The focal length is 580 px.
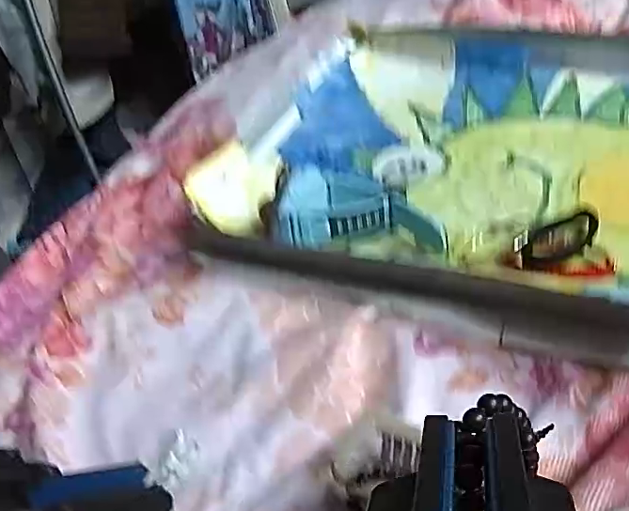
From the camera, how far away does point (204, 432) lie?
27.4 cm

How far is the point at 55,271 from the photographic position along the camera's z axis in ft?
1.583

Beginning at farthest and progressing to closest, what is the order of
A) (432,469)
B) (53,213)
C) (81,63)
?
(53,213) → (81,63) → (432,469)

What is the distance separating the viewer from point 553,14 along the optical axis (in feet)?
1.893

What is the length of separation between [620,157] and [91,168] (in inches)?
40.61

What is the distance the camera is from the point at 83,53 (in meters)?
1.003

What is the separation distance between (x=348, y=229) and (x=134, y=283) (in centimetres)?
17.1

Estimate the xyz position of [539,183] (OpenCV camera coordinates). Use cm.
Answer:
(13.4, -4.5, 33.0)

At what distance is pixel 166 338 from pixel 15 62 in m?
1.005

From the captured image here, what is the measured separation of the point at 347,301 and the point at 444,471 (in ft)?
0.725

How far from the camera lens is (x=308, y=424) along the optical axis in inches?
10.27

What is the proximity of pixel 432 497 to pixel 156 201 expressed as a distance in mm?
463

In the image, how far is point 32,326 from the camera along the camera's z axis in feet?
1.309

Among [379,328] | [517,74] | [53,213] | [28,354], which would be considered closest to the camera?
[379,328]

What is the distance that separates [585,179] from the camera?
1.042 feet

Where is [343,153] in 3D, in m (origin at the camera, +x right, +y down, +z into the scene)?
(0.020, -0.075, 0.423)

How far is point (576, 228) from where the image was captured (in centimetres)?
28.2

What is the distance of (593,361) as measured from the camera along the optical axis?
0.241 metres

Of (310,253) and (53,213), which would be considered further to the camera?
(53,213)

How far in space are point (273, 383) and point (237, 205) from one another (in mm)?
159

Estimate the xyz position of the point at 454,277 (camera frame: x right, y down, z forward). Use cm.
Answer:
(6.8, 1.1, 27.4)

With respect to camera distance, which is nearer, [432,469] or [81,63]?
[432,469]

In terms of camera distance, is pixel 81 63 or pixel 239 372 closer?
pixel 239 372
